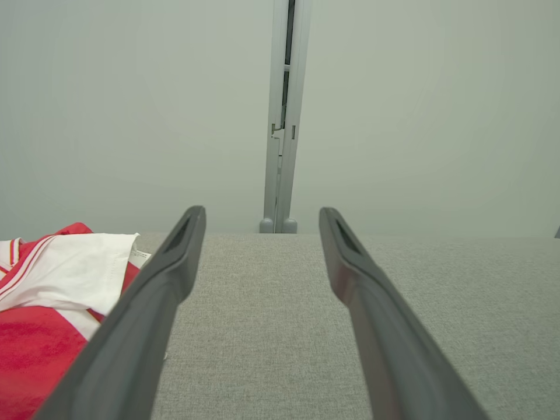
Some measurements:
Question: Which sits closer to the camera, point 175,300 or point 441,147, in this frame?
A) point 441,147 B) point 175,300
Answer: B) point 175,300

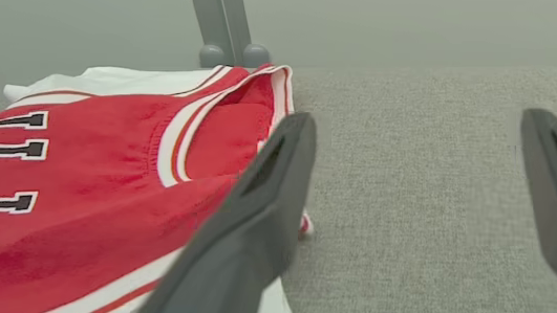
Question: Which sits closer to the camera, point 198,54 or point 477,40, in this frame?
A) point 198,54 B) point 477,40
Answer: B) point 477,40

